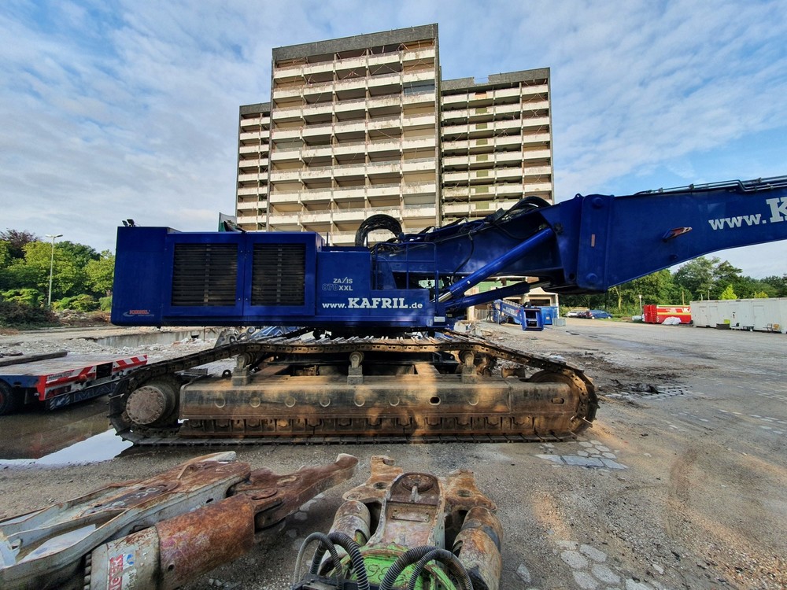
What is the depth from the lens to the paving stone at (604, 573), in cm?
229.9
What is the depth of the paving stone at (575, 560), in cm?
243.4
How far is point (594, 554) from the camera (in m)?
2.49
